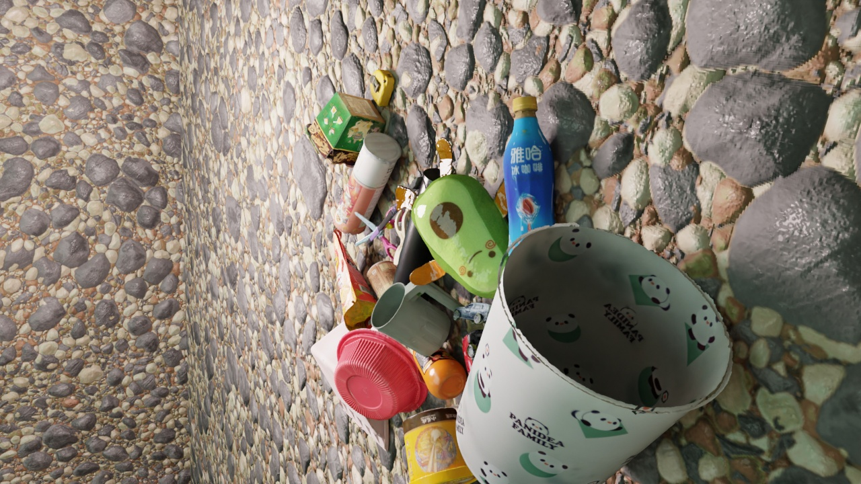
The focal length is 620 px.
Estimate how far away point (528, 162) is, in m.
0.753
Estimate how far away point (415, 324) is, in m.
0.945
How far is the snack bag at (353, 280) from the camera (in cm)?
119.7
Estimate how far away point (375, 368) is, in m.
1.085
